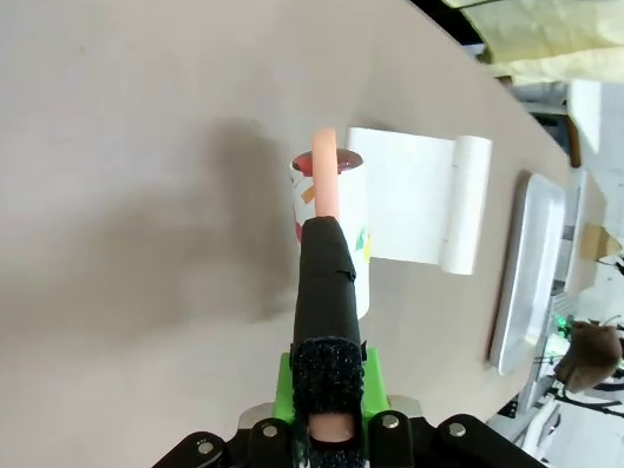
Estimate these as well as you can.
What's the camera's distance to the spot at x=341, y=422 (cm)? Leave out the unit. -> 11.7
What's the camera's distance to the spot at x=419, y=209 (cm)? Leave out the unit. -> 33.0
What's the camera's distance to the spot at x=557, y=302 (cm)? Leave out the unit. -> 188.9
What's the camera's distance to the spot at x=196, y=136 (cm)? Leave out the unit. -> 24.0
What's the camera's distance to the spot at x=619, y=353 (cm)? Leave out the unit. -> 68.1
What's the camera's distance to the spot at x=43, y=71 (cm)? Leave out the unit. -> 17.0
